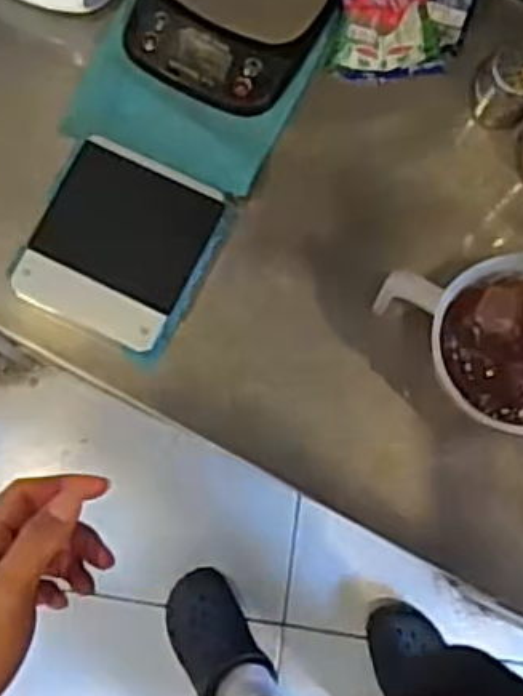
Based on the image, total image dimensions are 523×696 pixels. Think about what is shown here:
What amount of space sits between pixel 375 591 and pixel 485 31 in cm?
87.2

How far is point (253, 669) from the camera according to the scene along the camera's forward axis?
1322 mm

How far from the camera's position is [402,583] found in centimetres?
140.9

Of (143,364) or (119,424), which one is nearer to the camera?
(143,364)

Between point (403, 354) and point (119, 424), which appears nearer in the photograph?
point (403, 354)

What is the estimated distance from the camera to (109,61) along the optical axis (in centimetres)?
78.8

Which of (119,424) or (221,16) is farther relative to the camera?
(119,424)

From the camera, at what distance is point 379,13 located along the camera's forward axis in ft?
2.509

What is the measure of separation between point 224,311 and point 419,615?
0.807 metres

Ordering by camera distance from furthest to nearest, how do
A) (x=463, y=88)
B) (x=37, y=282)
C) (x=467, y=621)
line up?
(x=467, y=621) > (x=463, y=88) > (x=37, y=282)

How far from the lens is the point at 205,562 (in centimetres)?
141.8

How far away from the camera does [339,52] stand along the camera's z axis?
78.6cm

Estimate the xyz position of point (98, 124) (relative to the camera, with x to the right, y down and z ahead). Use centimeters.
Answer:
(-13.6, -18.7, 77.4)

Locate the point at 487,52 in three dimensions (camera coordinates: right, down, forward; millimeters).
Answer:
(189, -250, 809)

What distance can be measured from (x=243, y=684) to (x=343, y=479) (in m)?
0.687

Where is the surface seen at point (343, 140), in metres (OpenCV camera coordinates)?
(0.068, -0.175, 0.797)

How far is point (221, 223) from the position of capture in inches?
29.95

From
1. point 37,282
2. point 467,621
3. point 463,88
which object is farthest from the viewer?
point 467,621

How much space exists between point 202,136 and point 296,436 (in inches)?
10.18

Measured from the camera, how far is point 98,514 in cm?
142.3

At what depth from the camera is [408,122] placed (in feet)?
2.653

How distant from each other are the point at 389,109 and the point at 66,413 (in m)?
0.805

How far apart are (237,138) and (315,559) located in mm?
817
